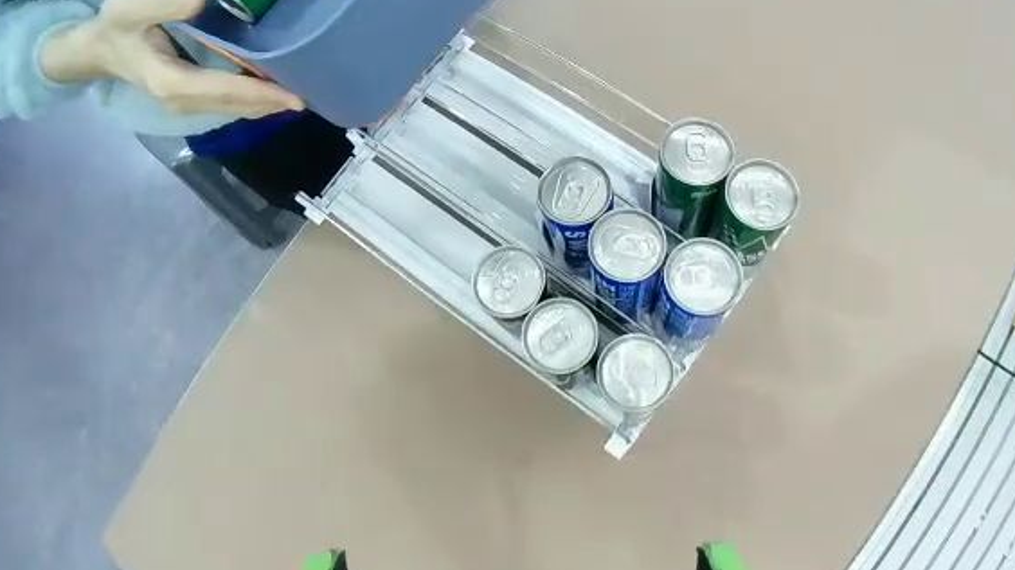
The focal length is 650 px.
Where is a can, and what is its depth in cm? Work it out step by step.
Position in the image: (695, 153)
Opposite edges: (659, 165), (720, 187)
Size in the image = √((720 − 659)² + (187 − 165)²) = 65 px
Physical size ≈ 4.4 cm
Depth = focal length × physical size / size in the image = 650 × 4.4 / 65 = 44.0 cm
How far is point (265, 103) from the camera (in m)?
0.335
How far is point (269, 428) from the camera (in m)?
0.585
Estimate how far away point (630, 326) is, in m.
0.535
